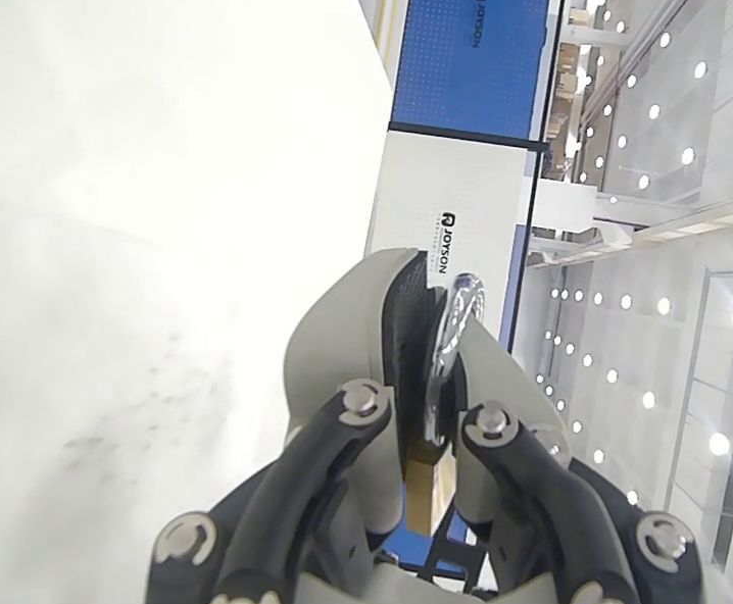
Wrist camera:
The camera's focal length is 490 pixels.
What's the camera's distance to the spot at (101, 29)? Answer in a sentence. It's roughly 0.6ft from the lens.
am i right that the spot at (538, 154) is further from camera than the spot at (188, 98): yep
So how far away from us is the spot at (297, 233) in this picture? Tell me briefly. Close to 1.3ft.
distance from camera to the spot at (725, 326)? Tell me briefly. Somewhere near 15.8ft.
